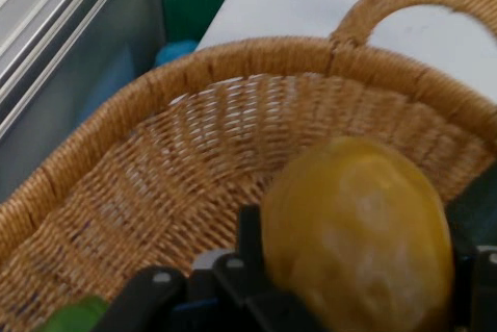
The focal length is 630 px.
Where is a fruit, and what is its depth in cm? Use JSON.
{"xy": [358, 243], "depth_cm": 13.9}
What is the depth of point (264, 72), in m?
0.365
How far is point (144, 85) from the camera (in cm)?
34.1
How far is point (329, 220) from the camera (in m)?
0.143
